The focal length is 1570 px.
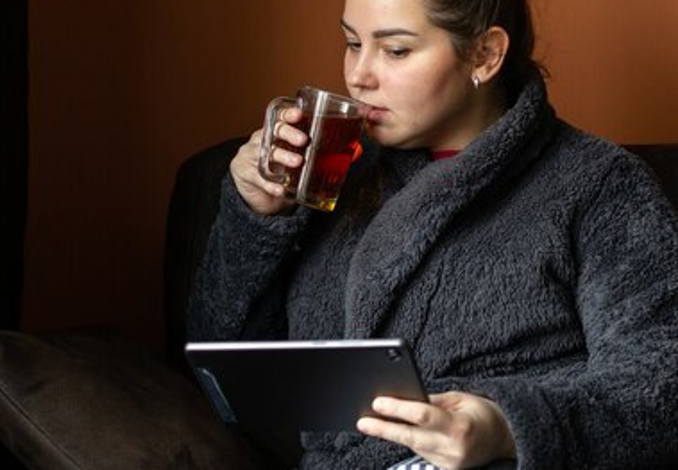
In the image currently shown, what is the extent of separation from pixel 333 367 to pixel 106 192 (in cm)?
105

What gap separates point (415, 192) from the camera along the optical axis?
1.76 meters

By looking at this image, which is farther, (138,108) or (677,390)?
(138,108)

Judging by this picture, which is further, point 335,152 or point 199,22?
point 199,22

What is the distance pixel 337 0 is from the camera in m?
2.30

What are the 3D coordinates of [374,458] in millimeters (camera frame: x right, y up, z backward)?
(38, -237, -1667)

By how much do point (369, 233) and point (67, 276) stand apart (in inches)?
26.8

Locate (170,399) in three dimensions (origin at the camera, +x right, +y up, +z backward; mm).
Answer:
(-183, -179, -1725)

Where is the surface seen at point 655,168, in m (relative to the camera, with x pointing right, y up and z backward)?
(0.41, 0.09, -2.02)

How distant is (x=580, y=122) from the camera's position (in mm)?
2389

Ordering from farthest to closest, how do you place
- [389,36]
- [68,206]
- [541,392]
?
[68,206] > [389,36] > [541,392]

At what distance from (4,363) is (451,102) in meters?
0.58

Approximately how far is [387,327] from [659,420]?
1.07ft

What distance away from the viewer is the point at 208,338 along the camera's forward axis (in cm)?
187

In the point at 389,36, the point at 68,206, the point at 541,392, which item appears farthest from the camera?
the point at 68,206

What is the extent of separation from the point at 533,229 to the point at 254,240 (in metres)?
0.32

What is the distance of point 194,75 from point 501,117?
26.2 inches

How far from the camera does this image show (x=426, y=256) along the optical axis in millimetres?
1726

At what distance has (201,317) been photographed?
6.18ft

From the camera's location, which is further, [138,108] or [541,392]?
[138,108]

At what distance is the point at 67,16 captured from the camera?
7.44 ft

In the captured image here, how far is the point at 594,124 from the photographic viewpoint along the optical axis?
239 cm

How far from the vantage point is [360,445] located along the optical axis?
1.70 m
